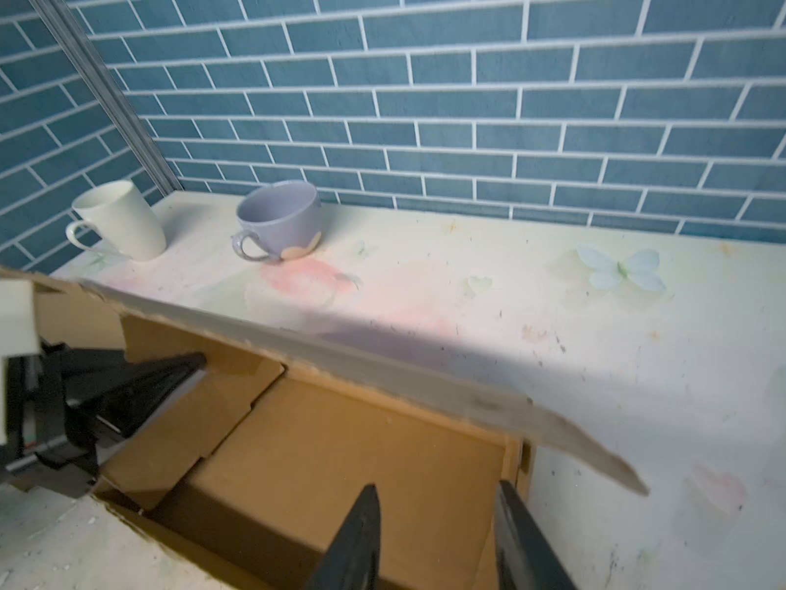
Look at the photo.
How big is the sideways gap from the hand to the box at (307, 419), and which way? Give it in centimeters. left: 12
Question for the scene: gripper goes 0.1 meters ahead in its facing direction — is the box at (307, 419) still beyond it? yes
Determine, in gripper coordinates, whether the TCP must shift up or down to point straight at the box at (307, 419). down
